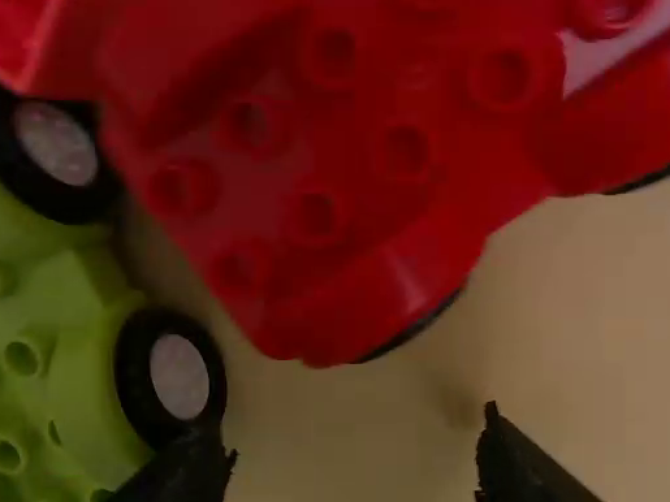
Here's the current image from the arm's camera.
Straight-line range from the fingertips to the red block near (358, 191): 2 in.
